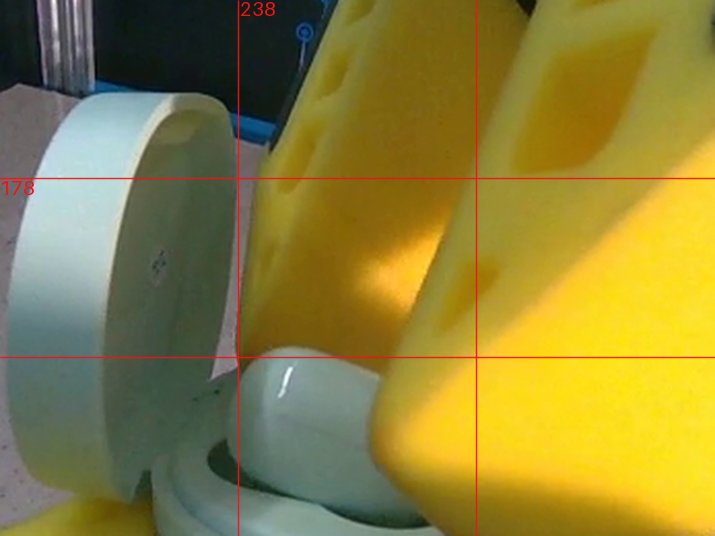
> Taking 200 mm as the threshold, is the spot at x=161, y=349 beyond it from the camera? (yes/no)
no
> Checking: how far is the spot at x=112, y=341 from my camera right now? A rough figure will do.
roughly 65 mm
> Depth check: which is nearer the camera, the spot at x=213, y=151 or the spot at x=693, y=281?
the spot at x=693, y=281
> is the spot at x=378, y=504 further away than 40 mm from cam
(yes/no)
yes
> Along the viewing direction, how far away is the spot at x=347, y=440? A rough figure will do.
roughly 72 mm
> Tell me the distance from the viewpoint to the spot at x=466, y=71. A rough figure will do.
roughly 94 mm
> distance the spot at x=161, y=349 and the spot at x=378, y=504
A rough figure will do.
roughly 28 mm
